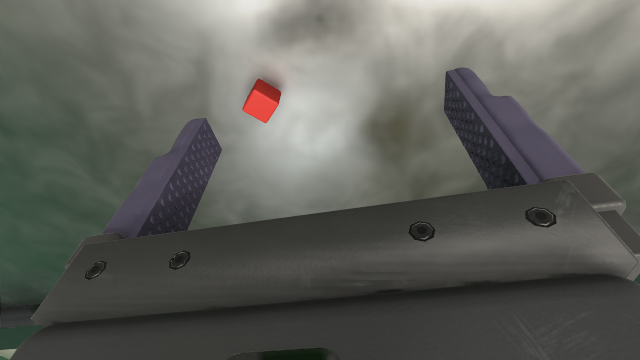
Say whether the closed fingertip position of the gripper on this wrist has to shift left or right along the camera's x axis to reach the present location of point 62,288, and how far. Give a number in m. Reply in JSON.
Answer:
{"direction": "left", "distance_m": 0.057}

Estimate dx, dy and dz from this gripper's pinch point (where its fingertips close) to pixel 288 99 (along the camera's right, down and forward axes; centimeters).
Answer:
(-3.0, -4.2, 13.7)

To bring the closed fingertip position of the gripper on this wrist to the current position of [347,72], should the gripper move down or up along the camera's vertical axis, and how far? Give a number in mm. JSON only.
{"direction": "up", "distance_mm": 60}

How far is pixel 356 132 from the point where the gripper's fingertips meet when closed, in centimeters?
16.3

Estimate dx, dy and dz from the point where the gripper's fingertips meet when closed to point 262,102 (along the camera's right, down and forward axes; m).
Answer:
(-0.049, -0.033, 0.113)

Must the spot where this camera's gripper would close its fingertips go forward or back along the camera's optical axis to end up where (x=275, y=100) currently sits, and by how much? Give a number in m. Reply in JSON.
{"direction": "forward", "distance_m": 0.114}

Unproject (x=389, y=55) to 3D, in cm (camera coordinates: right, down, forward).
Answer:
(5.7, -10.2, 25.8)

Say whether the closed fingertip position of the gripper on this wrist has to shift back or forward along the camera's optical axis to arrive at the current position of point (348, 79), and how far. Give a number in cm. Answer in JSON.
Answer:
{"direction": "forward", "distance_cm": 12.3}

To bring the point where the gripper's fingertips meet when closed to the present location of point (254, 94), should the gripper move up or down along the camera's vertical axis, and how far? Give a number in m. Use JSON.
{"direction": "up", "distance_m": 0.039}

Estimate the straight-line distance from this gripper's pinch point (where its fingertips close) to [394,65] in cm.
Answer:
14.5

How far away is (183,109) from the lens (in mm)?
295

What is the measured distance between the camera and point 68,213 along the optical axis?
1.293 feet

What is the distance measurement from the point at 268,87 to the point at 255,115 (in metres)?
0.027

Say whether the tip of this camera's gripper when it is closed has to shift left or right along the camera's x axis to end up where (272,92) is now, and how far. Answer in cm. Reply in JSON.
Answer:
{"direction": "left", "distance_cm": 4.2}

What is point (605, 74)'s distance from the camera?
265mm

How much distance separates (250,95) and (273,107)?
21 mm

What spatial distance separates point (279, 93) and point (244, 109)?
0.034m

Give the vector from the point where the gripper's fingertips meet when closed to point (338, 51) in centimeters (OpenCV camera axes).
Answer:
(1.4, -7.4, 10.8)

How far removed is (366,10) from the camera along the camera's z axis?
237 mm

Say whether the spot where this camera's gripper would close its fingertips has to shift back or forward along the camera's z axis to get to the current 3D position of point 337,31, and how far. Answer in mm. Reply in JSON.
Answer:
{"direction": "forward", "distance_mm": 97}
